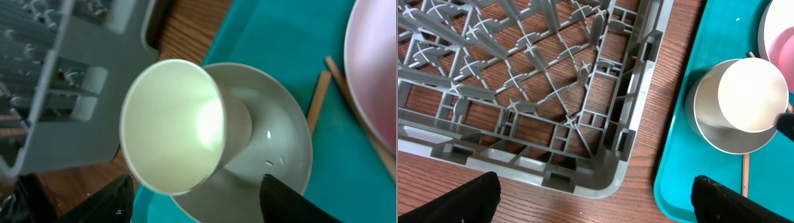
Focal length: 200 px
The Euclidean distance from the gripper fingertips to the white bowl at column 279, row 142 is 0.101 metres.
